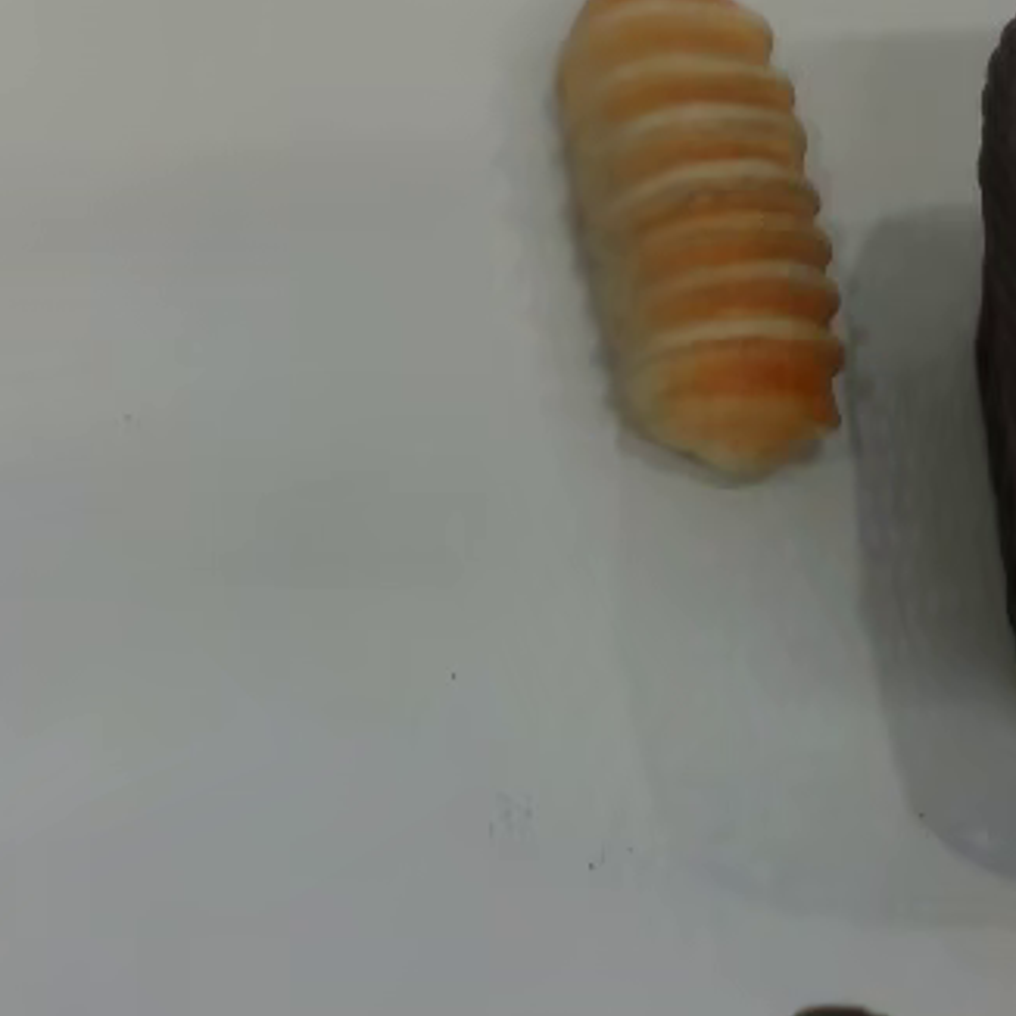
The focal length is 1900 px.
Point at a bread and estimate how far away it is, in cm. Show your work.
Location: (687, 144)
Edges: (587, 245), (819, 197)
Size in the image = √((819 − 587)² + (245 − 197)²) = 237 px
Real size ≈ 6.3 cm
Distance from the camera = focal length × real size ÷ size in the image = 1900 × 6.3 ÷ 237 = 50.5 cm
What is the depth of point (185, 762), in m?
0.480
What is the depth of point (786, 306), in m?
0.495
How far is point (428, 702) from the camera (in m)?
0.490
